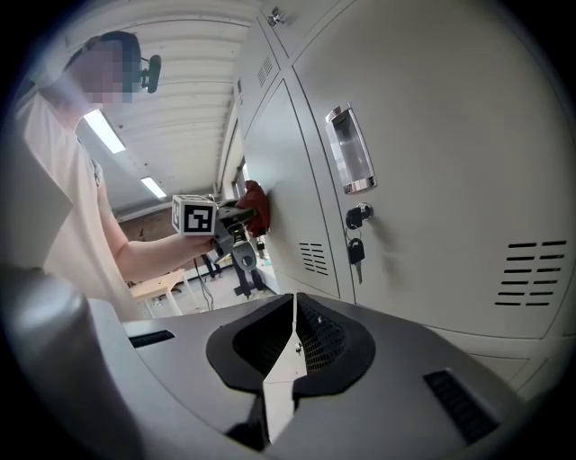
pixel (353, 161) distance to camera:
0.14 metres.
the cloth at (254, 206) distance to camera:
0.31 metres.
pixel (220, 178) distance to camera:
3.12 metres.
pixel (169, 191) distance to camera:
2.73 metres.
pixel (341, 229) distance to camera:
0.18 metres.
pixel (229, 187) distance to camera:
3.40 metres.
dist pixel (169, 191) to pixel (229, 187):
1.62 metres.
